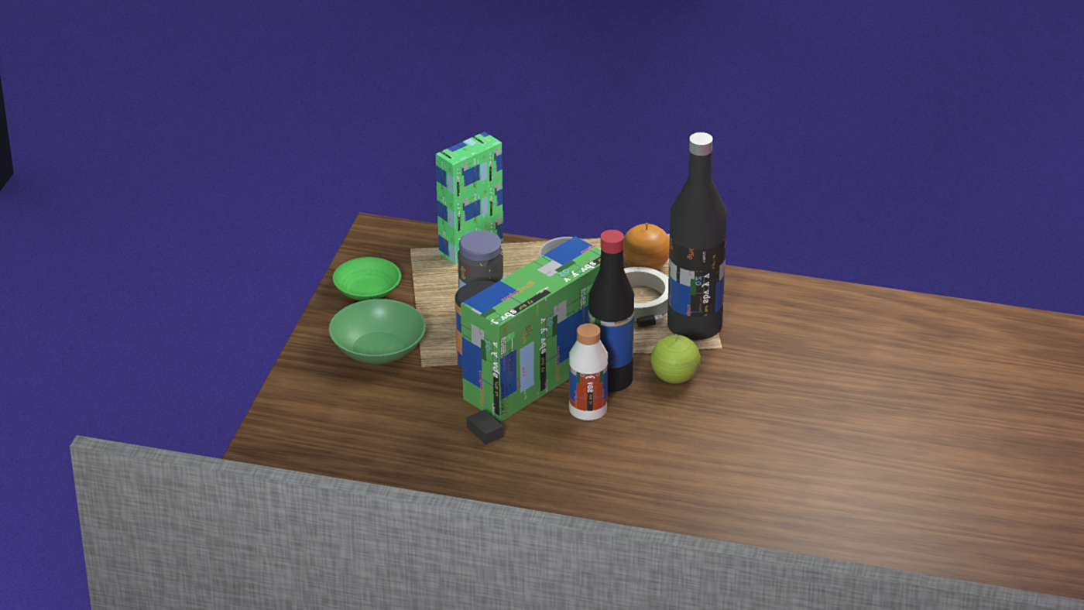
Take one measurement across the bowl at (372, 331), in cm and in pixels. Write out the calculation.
Physical size ≈ 12.9 cm
Endpoints: (329, 331), (424, 331)
Apparent size = 424 - 329 = 95 px
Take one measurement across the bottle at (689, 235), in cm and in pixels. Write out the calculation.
Physical size ≈ 7.4 cm
Endpoints: (670, 235), (726, 236)
Apparent size = √((726 - 670)² + (236 - 235)²) = 56 px
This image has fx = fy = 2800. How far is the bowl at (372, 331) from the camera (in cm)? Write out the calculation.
Depth = focal length × physical size / apparent size = 2800 × 12.9 / 95 = 380.2 cm
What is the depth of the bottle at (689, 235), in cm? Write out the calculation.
Depth = focal length × physical size / apparent size = 2800 × 7.4 / 56 = 370.0 cm
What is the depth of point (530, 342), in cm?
365.1
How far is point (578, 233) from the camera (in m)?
5.693
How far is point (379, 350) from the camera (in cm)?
380.2
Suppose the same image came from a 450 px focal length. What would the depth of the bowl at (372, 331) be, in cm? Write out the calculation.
Depth = focal length × physical size / apparent size = 450 × 12.9 / 95 = 61.1 cm
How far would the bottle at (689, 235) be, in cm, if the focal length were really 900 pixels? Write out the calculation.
Depth = focal length × physical size / apparent size = 900 × 7.4 / 56 = 118.9 cm
